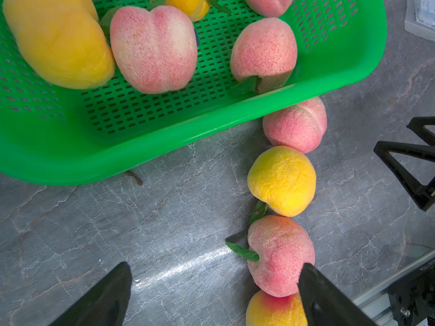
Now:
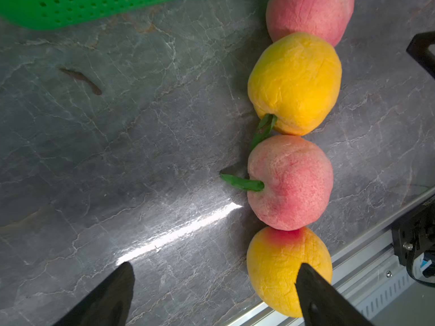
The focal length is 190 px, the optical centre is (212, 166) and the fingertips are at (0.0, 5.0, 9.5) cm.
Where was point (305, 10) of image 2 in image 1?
[287, 132]
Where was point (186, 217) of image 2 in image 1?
[197, 276]
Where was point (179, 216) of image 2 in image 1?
[191, 276]
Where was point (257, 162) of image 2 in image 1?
[253, 237]
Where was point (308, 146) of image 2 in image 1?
[292, 230]
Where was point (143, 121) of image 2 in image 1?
[169, 201]
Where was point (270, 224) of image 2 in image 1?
[264, 290]
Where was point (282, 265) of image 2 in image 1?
out of view
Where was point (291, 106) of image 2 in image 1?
[277, 203]
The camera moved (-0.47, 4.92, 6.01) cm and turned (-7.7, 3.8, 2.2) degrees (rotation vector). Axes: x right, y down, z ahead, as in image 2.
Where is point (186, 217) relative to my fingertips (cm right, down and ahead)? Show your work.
Same point in image 1: (197, 276)
Lens distortion: small, but non-square pixels can throw off triangulation
Estimated depth ≈ 18.7 cm
Right of the camera ≈ -2.5 cm
Down from the camera ≈ 4.7 cm
From the fingertips = (right, down, depth) - fingertips = (-2.5, 4.7, 18.7) - (0.0, 5.0, 9.5) = (-2.5, -0.3, 9.2) cm
Between the fingers? no
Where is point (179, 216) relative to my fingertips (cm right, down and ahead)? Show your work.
Same point in image 1: (191, 276)
Lens distortion: small, but non-square pixels can throw off triangulation
Estimated depth ≈ 18.5 cm
Right of the camera ≈ -3.2 cm
Down from the camera ≈ 4.6 cm
From the fingertips = (right, down, depth) - fingertips = (-3.2, 4.6, 18.5) - (0.0, 5.0, 9.5) = (-3.2, -0.4, 9.0) cm
Between the fingers? no
